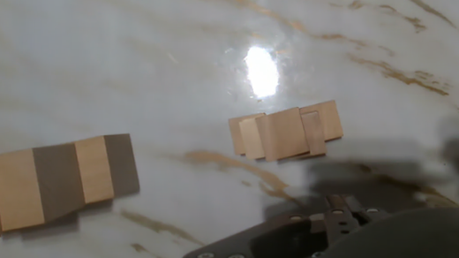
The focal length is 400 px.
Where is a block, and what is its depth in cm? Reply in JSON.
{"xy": [326, 109], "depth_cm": 31.5}
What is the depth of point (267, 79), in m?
0.35
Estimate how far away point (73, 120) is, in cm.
35.2
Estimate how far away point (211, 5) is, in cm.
34.9
